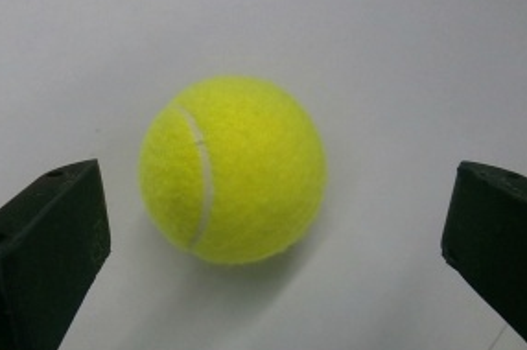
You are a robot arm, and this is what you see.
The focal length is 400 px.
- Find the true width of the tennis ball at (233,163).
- Best guess: 6.0 cm.
